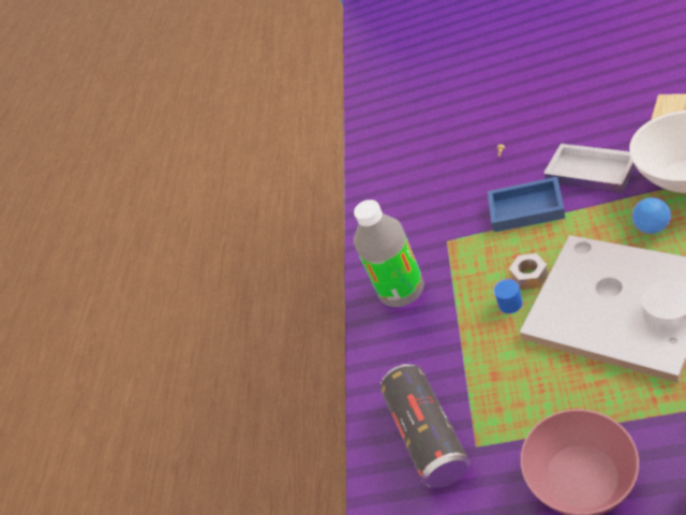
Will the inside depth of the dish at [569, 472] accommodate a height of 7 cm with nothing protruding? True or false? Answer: False.
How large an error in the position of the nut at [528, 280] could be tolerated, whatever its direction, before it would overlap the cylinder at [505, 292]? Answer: Around 1 cm.
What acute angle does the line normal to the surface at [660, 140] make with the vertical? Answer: Around 57 deg.
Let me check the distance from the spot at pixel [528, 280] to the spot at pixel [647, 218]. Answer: Around 16 cm.
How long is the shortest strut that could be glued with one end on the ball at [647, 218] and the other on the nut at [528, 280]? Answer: Around 12 cm.
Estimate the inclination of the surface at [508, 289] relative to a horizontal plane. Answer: Around 0 deg.
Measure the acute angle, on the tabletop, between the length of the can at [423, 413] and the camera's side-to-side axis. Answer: Around 72 deg.
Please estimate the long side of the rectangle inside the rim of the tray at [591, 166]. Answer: Around 9 cm.
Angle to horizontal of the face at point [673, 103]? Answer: Around 0 deg.
